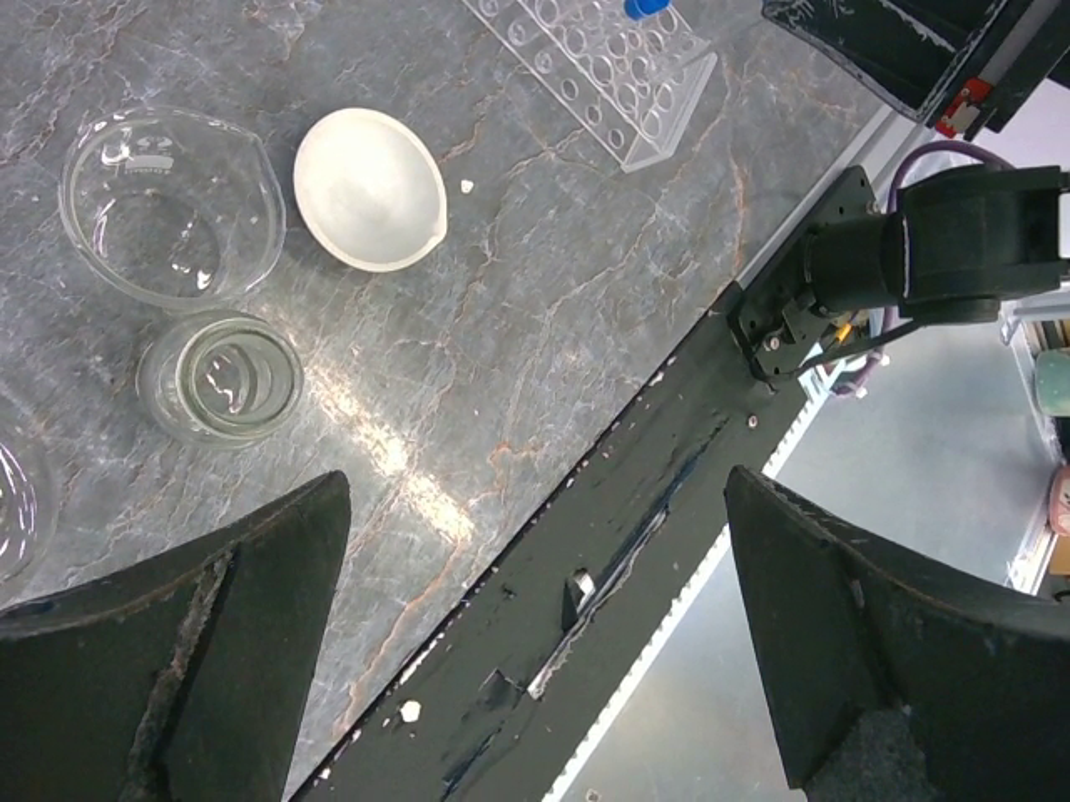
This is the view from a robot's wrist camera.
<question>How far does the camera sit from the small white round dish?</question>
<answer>Maybe 278 mm.</answer>
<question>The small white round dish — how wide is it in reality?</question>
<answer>About 64 mm across.</answer>
